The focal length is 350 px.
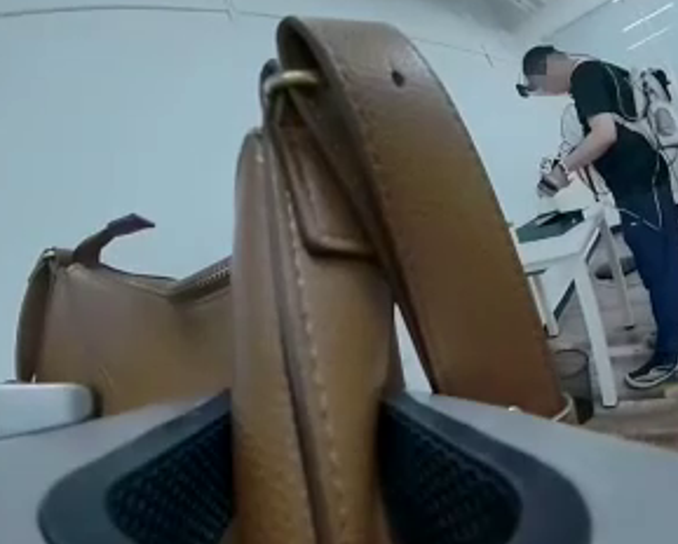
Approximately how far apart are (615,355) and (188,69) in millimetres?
2432

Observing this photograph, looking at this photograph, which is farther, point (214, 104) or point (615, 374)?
point (615, 374)

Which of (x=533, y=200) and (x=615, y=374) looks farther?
(x=533, y=200)

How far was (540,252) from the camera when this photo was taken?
145.9cm

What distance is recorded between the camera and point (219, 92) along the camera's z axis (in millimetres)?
1108

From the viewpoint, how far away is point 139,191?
90.9 centimetres

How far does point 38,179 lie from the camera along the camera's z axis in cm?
73.4

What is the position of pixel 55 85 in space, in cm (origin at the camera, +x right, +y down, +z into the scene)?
(-84.1, -52.7, 76.3)

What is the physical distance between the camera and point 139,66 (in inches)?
36.70

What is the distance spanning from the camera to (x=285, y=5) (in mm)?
1378

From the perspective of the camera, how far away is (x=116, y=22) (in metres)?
0.89

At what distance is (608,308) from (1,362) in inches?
120.78

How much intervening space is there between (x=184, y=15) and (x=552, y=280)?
2.80 m

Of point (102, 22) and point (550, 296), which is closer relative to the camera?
point (102, 22)

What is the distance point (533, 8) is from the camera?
310.4 centimetres

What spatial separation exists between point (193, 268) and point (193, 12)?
1007mm

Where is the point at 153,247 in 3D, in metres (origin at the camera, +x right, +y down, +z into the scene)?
(-0.522, -0.059, 0.919)
